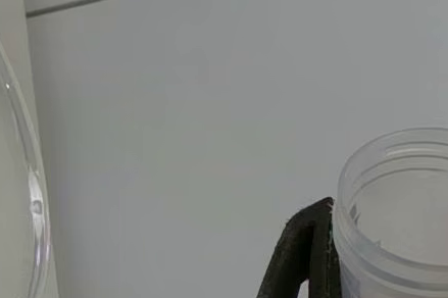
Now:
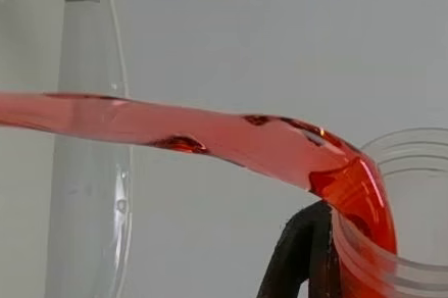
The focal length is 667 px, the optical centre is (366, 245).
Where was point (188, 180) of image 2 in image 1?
[174, 173]
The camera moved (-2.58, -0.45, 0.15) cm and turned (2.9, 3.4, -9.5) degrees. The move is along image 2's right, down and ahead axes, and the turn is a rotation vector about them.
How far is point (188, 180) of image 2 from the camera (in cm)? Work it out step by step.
Match in image 1: (174, 173)
Lens distortion: small
With the camera's turn undone = (174, 173) rotated by (-2.9, -3.4, 9.5) degrees = (144, 171)
Shift in x = 144 - 188 = -44 px
Pixels from centre = 144 - 366 = -222 px
Depth = (focal length · move right - pixels from centre · move ahead) / shift = (667 · (-2.58) - (-222) · 0.15) / (-44) = (-1720.86 - (-33.3)) / (-44) = -1687.56 / (-44) = 38.4 cm
